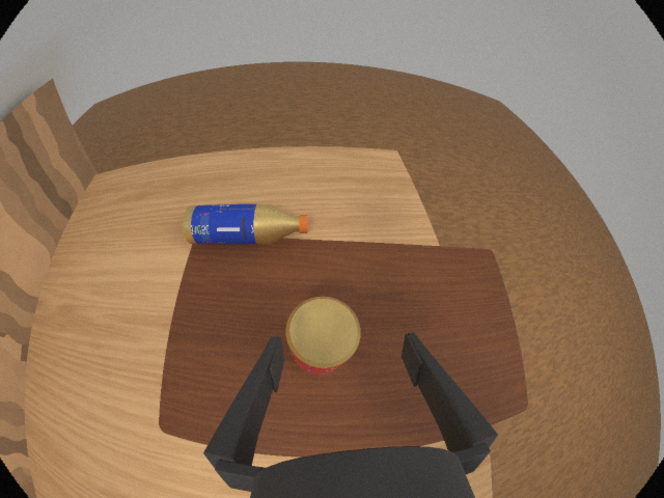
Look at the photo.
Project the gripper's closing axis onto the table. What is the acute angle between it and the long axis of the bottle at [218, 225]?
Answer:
2 deg.
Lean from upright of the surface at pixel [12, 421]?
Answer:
0 deg.
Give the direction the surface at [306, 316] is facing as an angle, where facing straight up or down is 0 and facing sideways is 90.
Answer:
0 deg.
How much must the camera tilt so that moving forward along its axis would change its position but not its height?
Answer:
57 deg.
